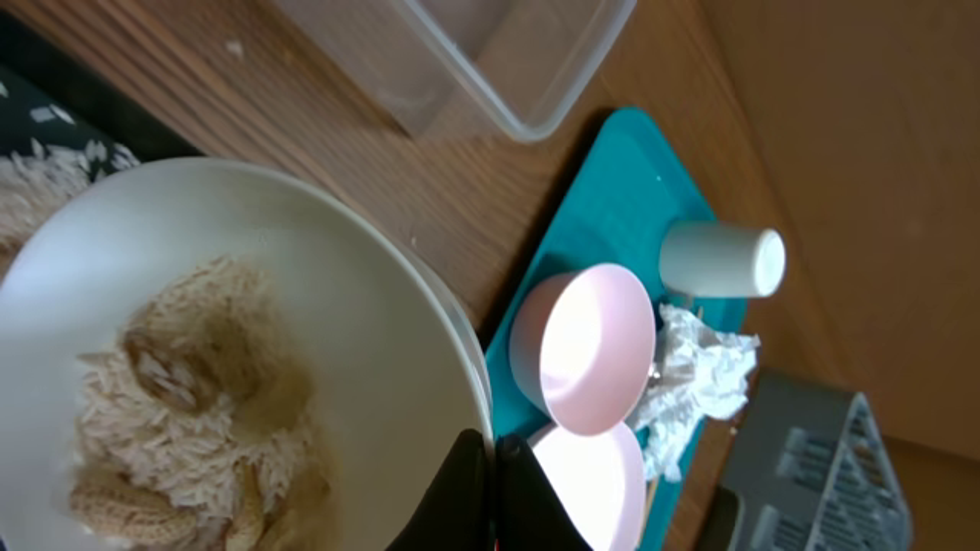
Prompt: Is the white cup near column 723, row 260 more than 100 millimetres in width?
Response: no

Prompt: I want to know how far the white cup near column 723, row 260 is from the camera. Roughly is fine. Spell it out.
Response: four hundred sixteen millimetres

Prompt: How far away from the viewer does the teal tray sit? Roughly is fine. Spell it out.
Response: four hundred twenty-three millimetres

